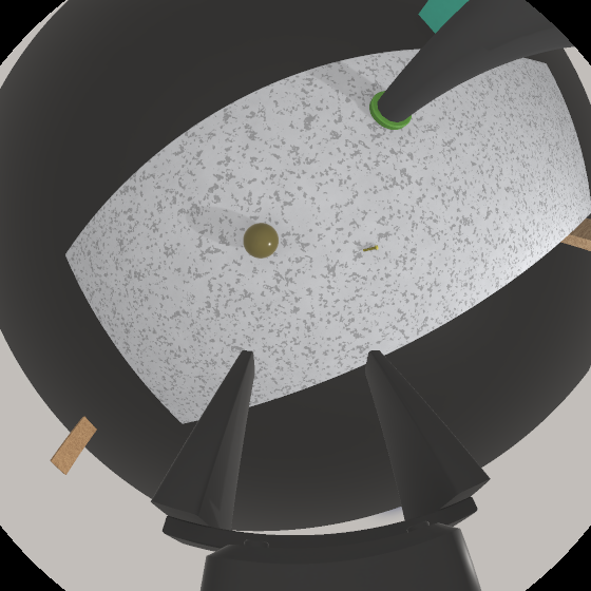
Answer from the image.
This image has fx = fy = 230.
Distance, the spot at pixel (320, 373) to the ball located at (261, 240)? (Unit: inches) 14.1 inches.
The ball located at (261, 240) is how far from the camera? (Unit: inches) 15.3 inches.
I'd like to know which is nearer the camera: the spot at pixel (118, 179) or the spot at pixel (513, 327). The spot at pixel (118, 179).
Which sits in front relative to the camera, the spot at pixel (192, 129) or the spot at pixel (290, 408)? The spot at pixel (192, 129).
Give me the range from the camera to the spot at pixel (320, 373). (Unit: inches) 22.1 inches.
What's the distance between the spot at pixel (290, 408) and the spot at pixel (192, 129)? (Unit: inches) 63.0 inches.
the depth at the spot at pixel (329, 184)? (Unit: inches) 16.3 inches.
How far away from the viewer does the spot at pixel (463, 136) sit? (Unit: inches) 13.9 inches.
